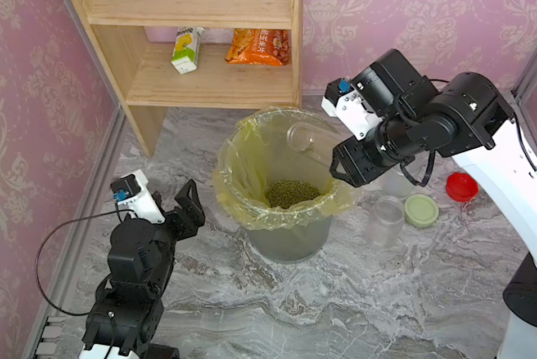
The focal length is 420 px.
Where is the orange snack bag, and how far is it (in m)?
(248, 46), 0.970 m
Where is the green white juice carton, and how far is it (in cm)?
(185, 56), 94.3 cm
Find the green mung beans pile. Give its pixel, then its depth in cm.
(284, 194), 97.5 cm
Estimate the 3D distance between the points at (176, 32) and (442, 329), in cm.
87.3
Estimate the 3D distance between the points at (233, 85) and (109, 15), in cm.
29.4
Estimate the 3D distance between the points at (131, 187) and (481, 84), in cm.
50.2
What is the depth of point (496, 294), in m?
0.866
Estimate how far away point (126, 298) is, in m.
0.586
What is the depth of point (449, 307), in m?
0.852
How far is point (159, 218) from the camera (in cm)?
65.7
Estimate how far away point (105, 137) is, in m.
1.190
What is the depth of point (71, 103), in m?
1.027
